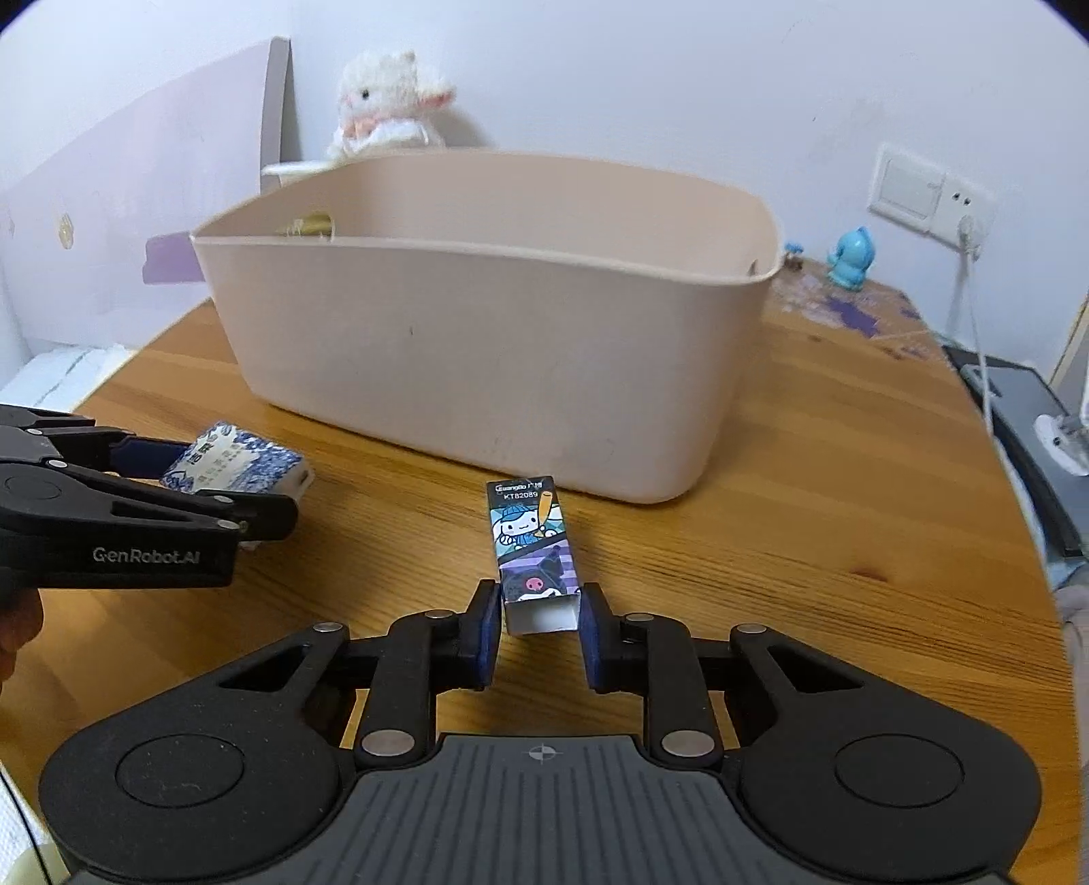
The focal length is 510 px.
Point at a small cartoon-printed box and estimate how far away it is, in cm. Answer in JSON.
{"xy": [535, 555], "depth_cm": 14.8}
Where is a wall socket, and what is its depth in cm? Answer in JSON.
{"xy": [933, 194], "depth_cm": 39.5}
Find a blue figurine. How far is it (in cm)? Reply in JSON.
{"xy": [850, 259], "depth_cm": 43.9}
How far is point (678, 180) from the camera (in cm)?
27.8
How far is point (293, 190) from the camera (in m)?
0.27
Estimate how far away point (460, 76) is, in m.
0.48
